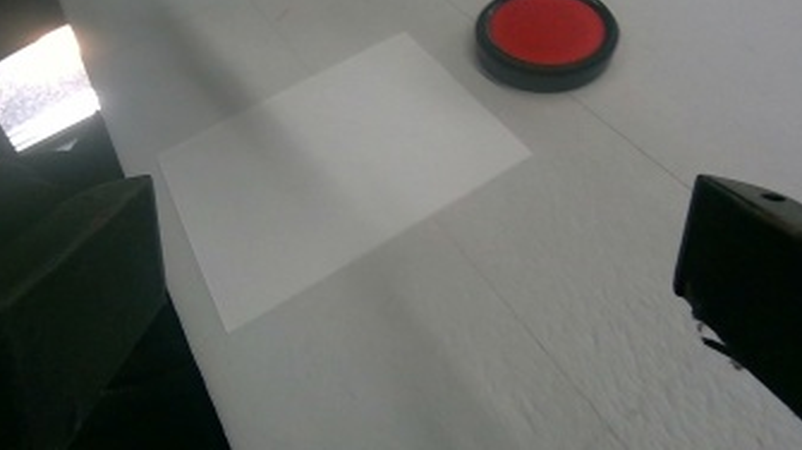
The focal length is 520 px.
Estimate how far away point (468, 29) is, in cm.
28.3
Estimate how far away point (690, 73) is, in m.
0.246
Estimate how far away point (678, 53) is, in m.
0.253
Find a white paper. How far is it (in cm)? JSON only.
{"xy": [338, 163], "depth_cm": 24.0}
